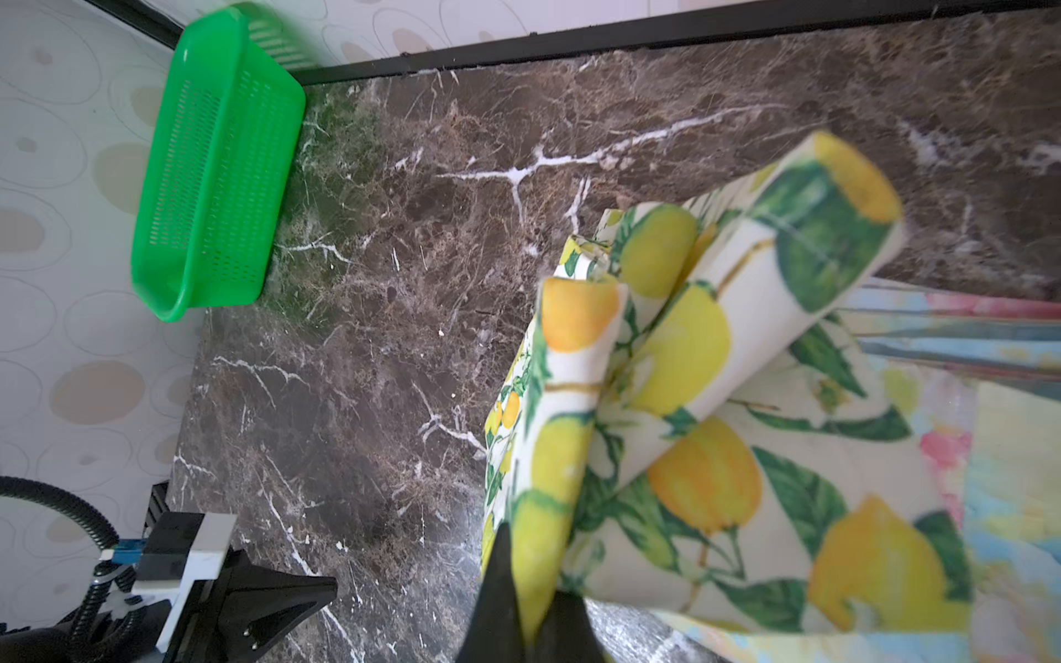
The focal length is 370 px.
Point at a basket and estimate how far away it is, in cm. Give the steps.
Pixel: (234, 102)
Endpoints: (183, 312), (249, 36)
Span in pixels = √((249 − 183)² + (312 − 36)²) = 284 px
Physical span ≈ 31.7 cm
Depth = focal length × physical span ÷ span in pixels = 370 × 31.7 ÷ 284 = 41.3 cm
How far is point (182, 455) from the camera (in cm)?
65.0
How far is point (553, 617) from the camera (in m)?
0.063
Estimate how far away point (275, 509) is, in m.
0.476
